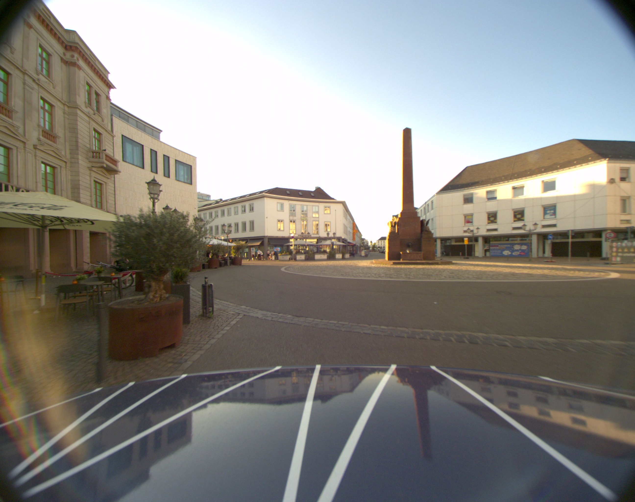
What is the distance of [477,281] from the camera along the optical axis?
9.60m

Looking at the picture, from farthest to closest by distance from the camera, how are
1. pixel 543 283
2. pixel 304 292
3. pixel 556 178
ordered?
pixel 556 178
pixel 543 283
pixel 304 292

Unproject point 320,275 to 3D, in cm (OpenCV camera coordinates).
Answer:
(9, 134, 1331)

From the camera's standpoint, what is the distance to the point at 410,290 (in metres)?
8.05

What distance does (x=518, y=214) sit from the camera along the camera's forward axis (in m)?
33.6

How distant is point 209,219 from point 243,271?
121ft

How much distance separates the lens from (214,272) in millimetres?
18184

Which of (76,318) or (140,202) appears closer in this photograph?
(76,318)

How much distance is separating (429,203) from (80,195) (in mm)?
49466

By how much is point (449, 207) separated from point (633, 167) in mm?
19260

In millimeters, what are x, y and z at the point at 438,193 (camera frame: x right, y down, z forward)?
(21540, -10806, 40241)

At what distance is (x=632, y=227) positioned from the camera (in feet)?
87.1

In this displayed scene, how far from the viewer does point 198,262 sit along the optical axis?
12.6 feet

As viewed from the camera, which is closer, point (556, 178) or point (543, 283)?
point (543, 283)

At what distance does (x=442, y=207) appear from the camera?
131ft

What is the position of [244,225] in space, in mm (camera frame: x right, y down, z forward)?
(-14281, -5347, 42646)

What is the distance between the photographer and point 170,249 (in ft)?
11.1

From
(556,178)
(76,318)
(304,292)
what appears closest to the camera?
(76,318)

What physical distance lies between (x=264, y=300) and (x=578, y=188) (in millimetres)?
41495

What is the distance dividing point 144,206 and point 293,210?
1816 cm

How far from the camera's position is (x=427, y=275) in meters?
11.8

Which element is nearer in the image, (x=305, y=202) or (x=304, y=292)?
(x=304, y=292)

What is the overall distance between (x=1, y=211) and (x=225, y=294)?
5.51 m
